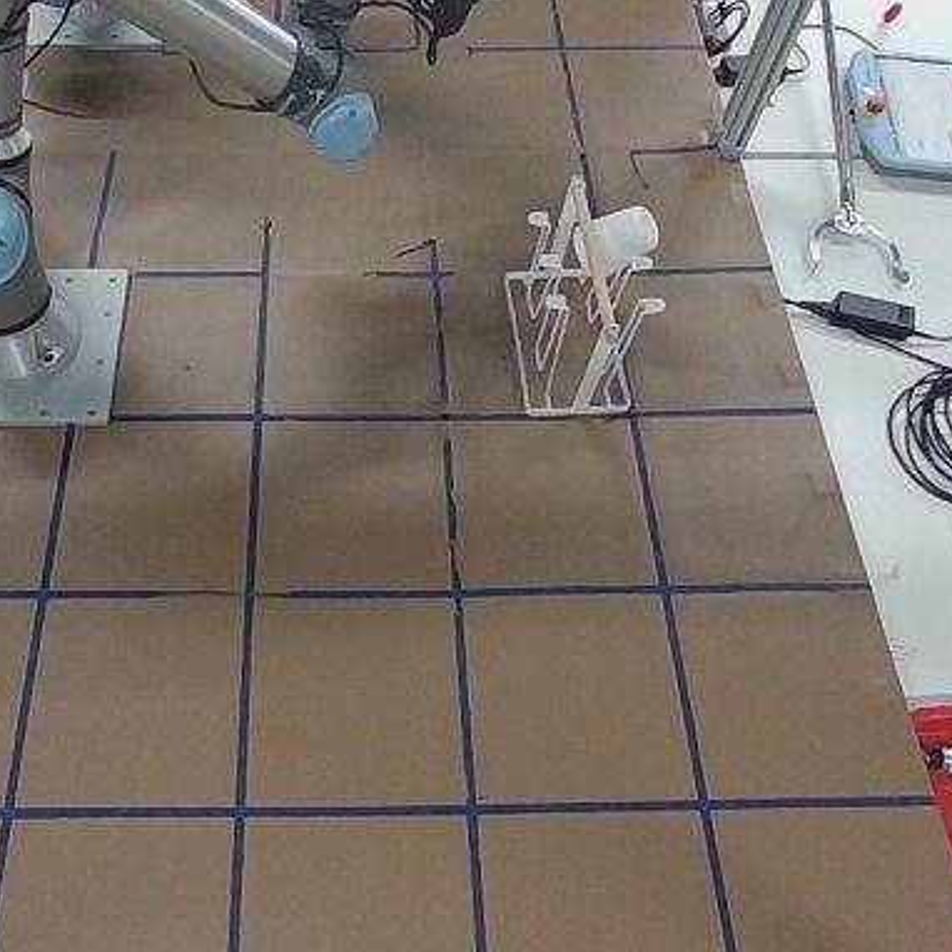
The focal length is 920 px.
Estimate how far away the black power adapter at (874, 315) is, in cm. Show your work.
Actual size ≈ 11.7 cm
Edges: (833, 305), (915, 325)
Size in the image = √((915 − 833)² + (325 − 305)²) = 84 px
Depth = focal length × actual size ÷ size in the image = 920 × 11.7 ÷ 84 = 128.1 cm
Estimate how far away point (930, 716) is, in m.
1.031
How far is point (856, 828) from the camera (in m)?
0.927
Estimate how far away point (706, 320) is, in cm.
124.8
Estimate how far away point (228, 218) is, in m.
1.350
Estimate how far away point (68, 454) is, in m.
1.157
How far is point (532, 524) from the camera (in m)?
1.102
